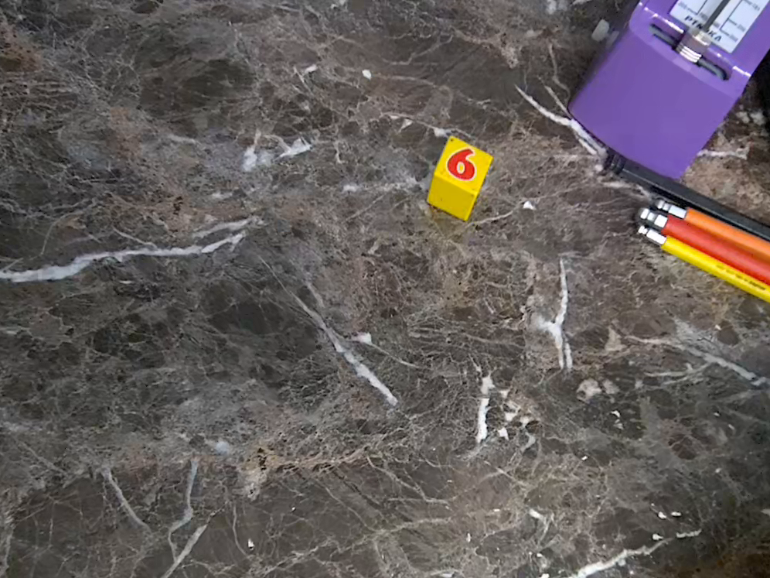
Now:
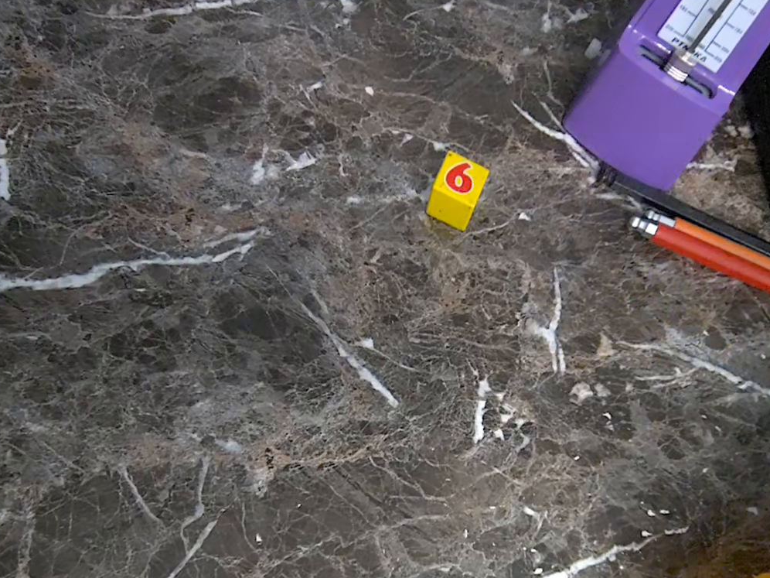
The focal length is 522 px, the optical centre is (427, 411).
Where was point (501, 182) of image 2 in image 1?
[505, 169]
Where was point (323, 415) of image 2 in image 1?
[319, 414]
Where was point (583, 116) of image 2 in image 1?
[590, 101]
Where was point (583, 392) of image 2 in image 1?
[590, 389]
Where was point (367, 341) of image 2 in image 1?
[365, 336]
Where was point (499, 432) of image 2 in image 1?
[503, 431]
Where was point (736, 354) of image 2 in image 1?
[749, 349]
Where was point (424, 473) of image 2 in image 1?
[425, 474]
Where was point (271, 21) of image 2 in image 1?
[264, 1]
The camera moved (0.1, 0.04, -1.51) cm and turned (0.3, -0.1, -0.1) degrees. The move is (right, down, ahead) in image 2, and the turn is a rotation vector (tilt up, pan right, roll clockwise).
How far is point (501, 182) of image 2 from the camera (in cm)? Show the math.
Match in image 1: (505, 169)
Lens distortion: small, but non-square pixels can throw off triangulation
Depth ≈ 36.8 cm
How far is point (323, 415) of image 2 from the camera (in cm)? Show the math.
Match in image 1: (319, 414)
Lens distortion: small
Corrected for the turn = (319, 414) rotated by (-0.3, 0.1, 0.1) degrees = (320, 417)
Shift in x = 320 - 323 = -3 px, too small to triangulate
Depth ≈ 31.4 cm
